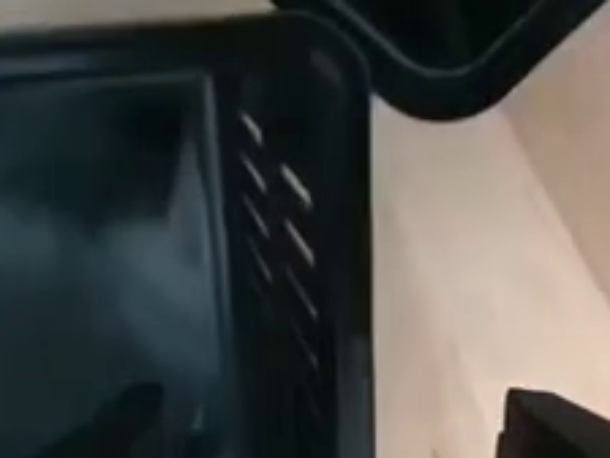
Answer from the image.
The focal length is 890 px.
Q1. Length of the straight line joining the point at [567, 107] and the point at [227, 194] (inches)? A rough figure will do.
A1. Roughly 2in.

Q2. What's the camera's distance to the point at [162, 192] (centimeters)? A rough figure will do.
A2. Roughly 15cm.

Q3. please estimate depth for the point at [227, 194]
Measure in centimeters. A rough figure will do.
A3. Roughly 14cm.

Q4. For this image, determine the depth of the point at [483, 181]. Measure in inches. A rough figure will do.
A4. Roughly 6in.

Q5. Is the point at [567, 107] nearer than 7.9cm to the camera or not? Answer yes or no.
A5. No.

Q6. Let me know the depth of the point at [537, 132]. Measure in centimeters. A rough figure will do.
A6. Roughly 15cm.

